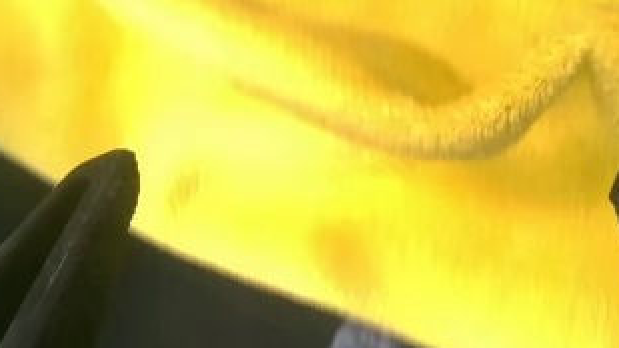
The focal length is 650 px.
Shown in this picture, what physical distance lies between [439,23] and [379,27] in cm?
1.6

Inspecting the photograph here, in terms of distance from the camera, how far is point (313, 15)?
0.618 feet

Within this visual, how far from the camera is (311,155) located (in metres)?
0.169

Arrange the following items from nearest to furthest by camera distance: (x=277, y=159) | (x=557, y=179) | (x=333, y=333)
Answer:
1. (x=557, y=179)
2. (x=277, y=159)
3. (x=333, y=333)

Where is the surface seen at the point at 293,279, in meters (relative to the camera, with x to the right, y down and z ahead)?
(-0.004, 0.029, 0.177)

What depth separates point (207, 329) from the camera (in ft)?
0.705

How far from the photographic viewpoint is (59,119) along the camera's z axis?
0.205 metres

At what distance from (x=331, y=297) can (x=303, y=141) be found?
4.2 centimetres

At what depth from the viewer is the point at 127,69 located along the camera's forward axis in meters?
0.200

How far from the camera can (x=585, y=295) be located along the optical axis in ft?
0.486

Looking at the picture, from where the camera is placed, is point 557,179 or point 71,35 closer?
point 557,179

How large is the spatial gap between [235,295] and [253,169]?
53 millimetres

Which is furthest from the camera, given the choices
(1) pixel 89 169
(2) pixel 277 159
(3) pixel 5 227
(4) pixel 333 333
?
(3) pixel 5 227

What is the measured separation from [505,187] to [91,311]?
0.096m

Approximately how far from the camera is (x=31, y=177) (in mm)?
240

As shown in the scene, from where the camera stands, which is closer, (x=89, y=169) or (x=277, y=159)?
(x=89, y=169)

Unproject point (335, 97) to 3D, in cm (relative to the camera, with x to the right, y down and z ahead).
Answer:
(0.6, -1.7, 14.6)

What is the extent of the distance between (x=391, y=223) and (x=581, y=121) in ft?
0.167

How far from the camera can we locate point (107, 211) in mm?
103

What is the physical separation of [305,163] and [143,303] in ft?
0.298

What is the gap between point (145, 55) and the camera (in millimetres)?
194

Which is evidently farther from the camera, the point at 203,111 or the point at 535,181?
the point at 203,111

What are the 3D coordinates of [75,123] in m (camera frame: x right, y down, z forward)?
(-0.072, -0.016, 0.203)
